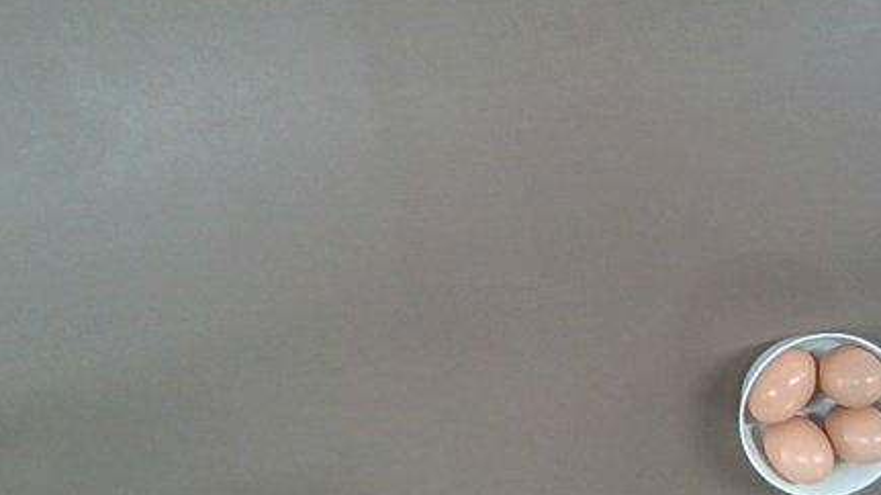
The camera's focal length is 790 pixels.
> Were the bowl @ (847, 477) exchanged with an item placed at the very middle of the picture, in which direction, left or right, would the item be carried?
(A) left
(B) right
B
> If you covered the right half of this photo with your hand, would most of the brown egg @ (796, 446) still be visible?
(A) yes
(B) no
B
